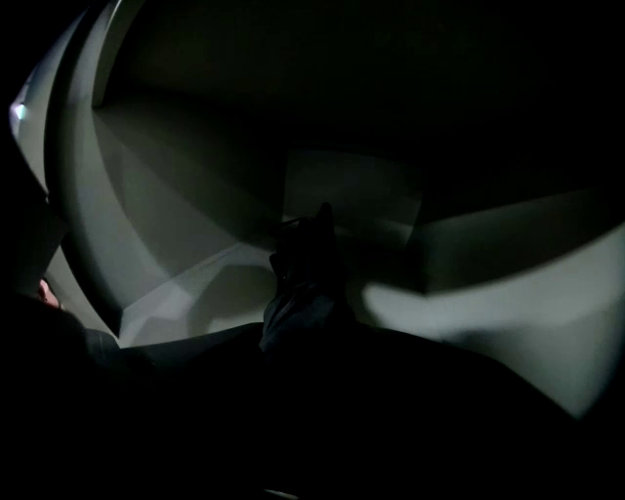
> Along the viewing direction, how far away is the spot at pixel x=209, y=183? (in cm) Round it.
Looks like 17 cm.
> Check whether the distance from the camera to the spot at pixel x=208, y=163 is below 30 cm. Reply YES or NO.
YES
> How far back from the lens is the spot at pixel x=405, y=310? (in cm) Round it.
Depth: 15 cm.
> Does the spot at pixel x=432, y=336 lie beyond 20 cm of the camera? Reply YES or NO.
NO
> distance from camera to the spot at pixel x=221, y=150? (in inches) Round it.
6 in, roughly.
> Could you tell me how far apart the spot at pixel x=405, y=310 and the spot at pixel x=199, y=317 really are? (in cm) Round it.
It's about 22 cm.
